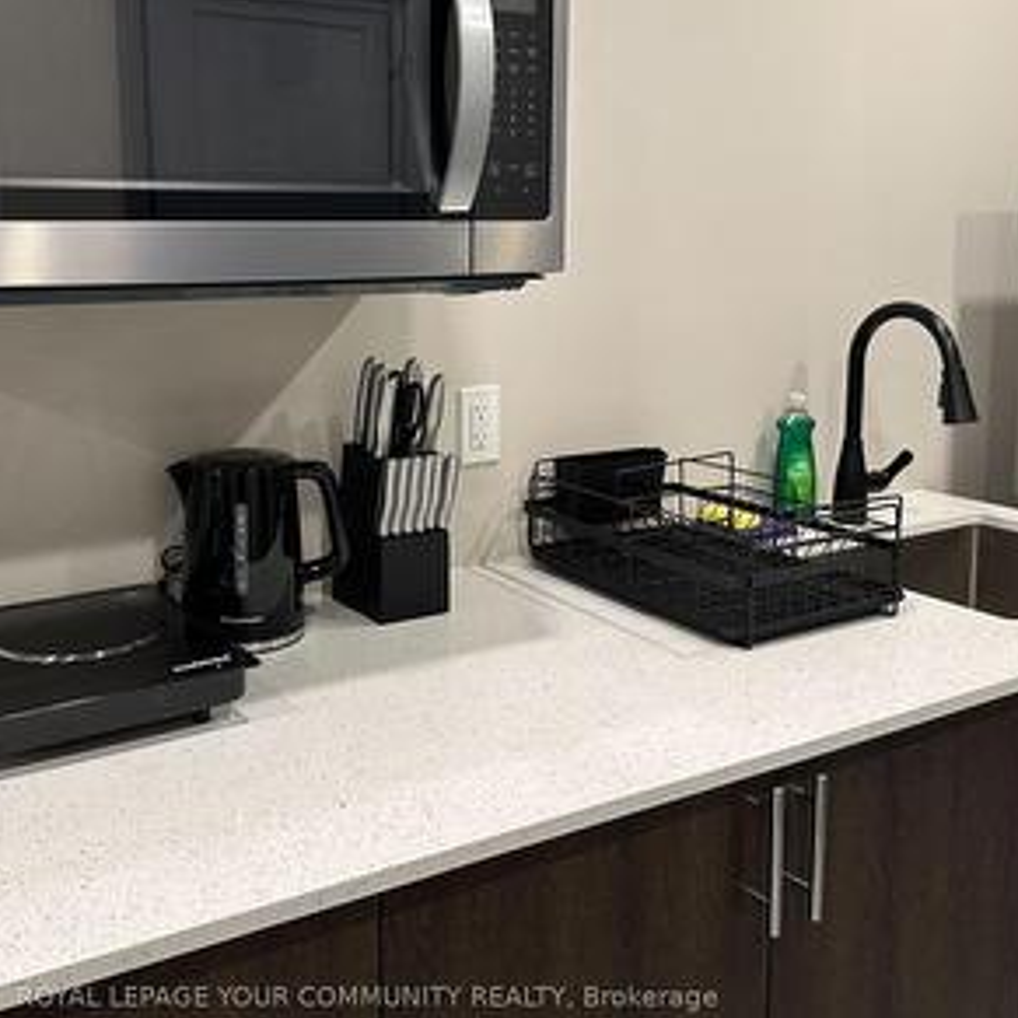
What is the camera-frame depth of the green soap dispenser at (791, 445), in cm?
209.0
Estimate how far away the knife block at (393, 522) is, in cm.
159.2
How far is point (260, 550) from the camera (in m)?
1.469
